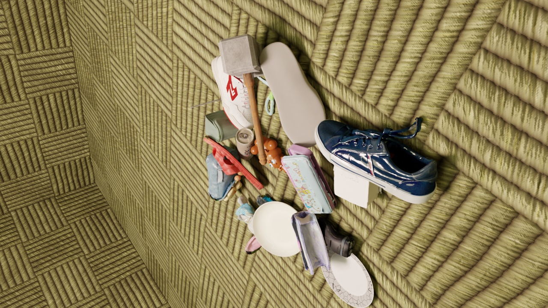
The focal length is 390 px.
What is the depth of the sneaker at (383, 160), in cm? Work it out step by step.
Edges: (327, 160), (435, 161)
Physical span across the line of sight ≈ 22.1 cm
Span in the image = √((435 − 327)² + (161 − 160)²) = 108 px
Depth = focal length × physical span / span in the image = 390 × 22.1 / 108 = 79.8 cm
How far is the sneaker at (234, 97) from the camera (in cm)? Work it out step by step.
Edges: (220, 56), (242, 128)
Physical span across the line of sight ≈ 22.0 cm
Span in the image = √((242 − 220)² + (128 − 56)²) = 75 px
Depth = focal length × physical span / span in the image = 390 × 22.0 / 75 = 114.4 cm
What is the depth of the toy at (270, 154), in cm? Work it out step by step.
Edges: (250, 147), (284, 170)
Physical span across the line of sight ≈ 11.9 cm
Span in the image = √((284 − 250)² + (170 − 147)²) = 41 px
Depth = focal length × physical span / span in the image = 390 × 11.9 / 41 = 113.2 cm
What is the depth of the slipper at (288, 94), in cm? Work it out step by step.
Edges: (275, 42), (312, 146)
Physical span across the line of sight ≈ 27.6 cm
Span in the image = √((312 − 275)² + (146 − 42)²) = 110 px
Depth = focal length × physical span / span in the image = 390 × 27.6 / 110 = 97.9 cm
